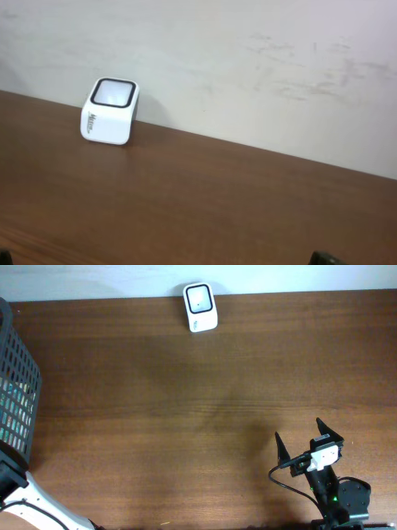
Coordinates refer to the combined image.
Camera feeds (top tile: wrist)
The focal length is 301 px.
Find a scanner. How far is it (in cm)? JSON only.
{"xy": [111, 111], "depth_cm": 53.1}
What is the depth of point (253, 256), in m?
0.35
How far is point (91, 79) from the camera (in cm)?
66.0
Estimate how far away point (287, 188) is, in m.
0.49
